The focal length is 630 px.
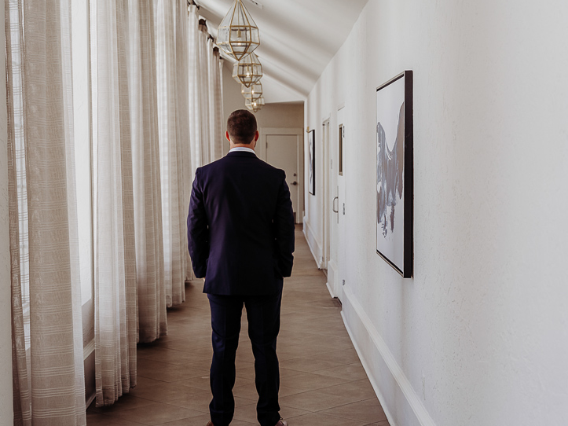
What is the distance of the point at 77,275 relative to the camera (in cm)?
324

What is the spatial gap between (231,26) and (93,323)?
9.48ft

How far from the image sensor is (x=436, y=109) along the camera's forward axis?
9.94 feet

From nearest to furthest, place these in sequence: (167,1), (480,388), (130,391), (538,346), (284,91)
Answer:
(538,346)
(480,388)
(130,391)
(167,1)
(284,91)

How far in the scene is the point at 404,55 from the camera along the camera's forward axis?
3.76m

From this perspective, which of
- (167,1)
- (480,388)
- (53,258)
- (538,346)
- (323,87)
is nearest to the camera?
(538,346)

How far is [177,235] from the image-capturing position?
294 inches

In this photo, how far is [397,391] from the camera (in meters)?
3.83

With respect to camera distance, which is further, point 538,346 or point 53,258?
point 53,258

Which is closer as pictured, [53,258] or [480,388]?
[480,388]

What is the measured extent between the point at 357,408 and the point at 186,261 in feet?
15.9

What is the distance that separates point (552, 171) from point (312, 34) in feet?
20.7

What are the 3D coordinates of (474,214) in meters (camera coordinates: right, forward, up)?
(0.72, 2.43, -0.01)

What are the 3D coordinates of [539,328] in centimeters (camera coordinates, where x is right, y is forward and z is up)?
(71, 181, -32)

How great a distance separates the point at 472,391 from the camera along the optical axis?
247cm

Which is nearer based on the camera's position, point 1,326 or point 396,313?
point 1,326

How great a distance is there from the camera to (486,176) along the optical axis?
90.0 inches

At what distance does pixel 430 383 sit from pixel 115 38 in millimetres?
3060

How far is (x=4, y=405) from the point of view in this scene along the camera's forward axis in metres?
2.47

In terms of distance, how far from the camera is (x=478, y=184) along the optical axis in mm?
2394

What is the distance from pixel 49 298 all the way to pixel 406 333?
2.02 metres

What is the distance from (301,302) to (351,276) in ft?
5.24

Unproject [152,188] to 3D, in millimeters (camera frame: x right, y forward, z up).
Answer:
(-1192, 5676, 225)
